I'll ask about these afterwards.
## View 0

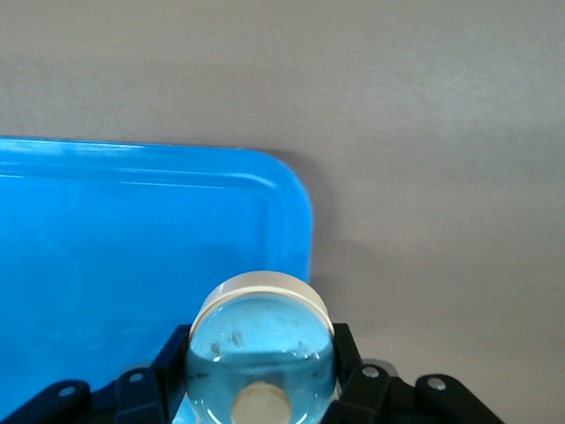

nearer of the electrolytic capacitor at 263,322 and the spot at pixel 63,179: The electrolytic capacitor at 263,322.
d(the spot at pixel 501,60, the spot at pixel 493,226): 9.4 centimeters.
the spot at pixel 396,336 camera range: 22.3 centimeters.
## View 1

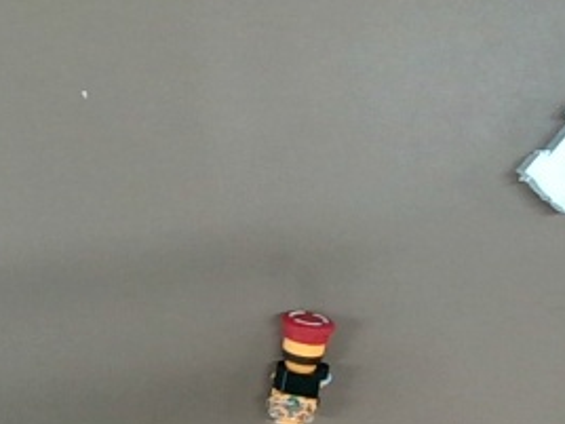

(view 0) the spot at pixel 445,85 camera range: 18.8 centimeters.
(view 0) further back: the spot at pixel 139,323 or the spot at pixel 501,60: The spot at pixel 139,323.
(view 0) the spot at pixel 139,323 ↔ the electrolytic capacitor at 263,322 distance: 14.1 centimeters.
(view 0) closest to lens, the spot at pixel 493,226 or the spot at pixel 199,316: The spot at pixel 199,316.
